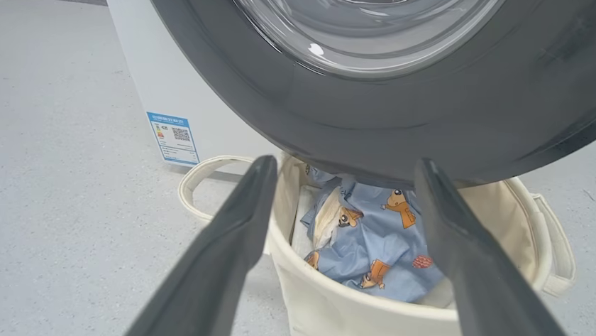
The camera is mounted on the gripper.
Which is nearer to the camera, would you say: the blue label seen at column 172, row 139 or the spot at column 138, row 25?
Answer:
spot at column 138, row 25
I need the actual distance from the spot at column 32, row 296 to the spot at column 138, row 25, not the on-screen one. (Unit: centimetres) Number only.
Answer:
41.5
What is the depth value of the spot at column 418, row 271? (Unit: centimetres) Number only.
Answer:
38.7
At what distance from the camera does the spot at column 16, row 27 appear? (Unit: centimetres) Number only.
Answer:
114.7
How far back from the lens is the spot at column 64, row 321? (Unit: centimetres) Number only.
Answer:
54.4
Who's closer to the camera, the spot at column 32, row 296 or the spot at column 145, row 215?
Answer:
spot at column 32, row 296
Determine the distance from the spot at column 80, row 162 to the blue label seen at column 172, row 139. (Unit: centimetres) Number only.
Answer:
24.1
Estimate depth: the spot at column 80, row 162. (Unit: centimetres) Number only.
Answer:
75.9
